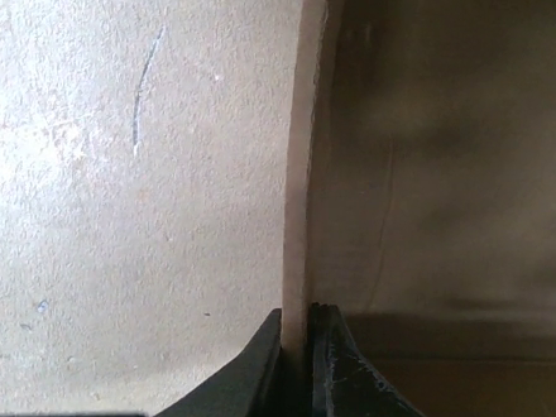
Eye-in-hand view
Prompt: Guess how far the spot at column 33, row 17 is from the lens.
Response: That's 6 inches.

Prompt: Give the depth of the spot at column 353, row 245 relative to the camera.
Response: Looks like 7 inches.

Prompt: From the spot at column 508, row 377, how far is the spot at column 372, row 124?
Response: approx 4 inches

